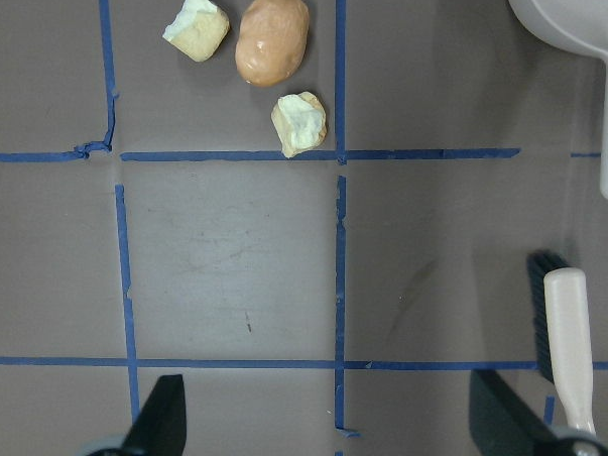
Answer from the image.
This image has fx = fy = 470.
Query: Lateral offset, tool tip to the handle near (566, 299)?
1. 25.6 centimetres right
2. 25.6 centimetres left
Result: 1.
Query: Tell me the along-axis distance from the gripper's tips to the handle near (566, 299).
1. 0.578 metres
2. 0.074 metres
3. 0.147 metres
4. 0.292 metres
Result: 4.
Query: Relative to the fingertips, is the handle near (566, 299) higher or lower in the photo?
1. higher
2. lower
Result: 1.
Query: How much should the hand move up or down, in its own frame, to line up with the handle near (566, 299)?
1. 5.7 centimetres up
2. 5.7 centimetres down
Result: 2.
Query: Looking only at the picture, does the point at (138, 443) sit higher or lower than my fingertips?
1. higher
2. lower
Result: 2.
